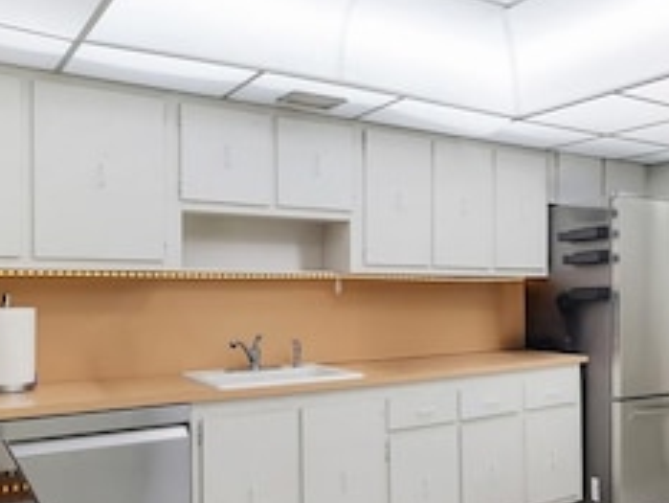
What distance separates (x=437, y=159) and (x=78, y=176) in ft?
5.83

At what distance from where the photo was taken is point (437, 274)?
13.5ft

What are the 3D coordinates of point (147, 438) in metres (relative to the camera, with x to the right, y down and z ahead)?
(-0.67, 0.72, 3.05)

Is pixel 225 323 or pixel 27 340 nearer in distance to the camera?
pixel 27 340

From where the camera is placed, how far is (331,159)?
12.5 feet

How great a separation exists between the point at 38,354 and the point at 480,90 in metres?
2.26

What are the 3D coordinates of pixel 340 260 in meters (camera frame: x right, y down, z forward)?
(0.07, 0.05, 3.91)

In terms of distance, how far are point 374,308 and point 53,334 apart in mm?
1613

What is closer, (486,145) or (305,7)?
(305,7)

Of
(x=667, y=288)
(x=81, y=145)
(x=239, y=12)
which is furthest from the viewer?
(x=667, y=288)

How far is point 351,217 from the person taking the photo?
3854mm

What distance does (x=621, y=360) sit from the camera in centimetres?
403

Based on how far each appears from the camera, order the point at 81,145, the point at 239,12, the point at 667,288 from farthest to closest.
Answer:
the point at 667,288 → the point at 81,145 → the point at 239,12

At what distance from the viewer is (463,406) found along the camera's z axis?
12.4 ft

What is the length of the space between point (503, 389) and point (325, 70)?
197 cm

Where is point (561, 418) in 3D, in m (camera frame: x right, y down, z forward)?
(1.34, 0.98, 4.11)

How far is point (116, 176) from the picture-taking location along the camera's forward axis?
3413mm

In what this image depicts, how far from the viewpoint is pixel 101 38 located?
2849 mm

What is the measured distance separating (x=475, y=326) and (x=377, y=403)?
1317 millimetres

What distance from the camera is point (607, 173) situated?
474 cm

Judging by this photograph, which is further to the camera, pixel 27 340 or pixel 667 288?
pixel 667 288

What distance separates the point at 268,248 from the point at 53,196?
105cm

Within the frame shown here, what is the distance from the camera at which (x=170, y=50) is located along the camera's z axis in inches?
113
